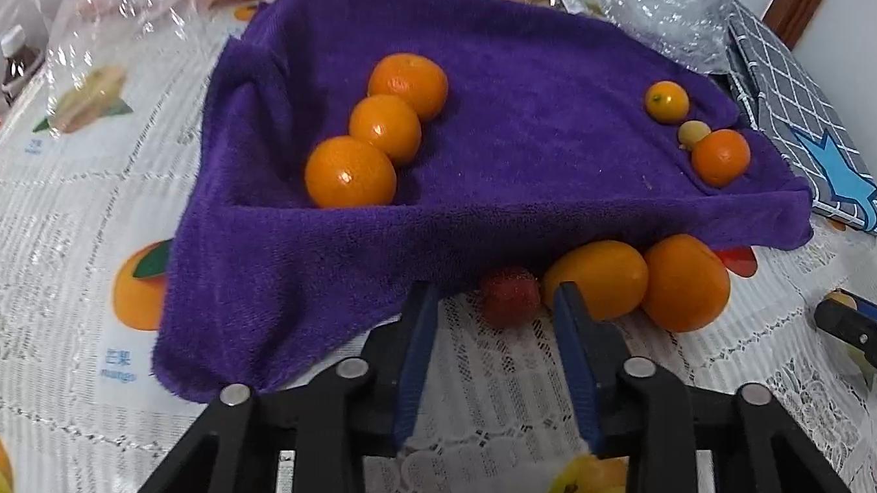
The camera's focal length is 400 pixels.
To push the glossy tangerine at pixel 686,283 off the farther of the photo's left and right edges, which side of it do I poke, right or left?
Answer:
Right
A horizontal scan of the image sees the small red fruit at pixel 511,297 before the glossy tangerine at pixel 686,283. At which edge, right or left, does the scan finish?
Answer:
Right
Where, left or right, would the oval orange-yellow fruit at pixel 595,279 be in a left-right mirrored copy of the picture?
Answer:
Left
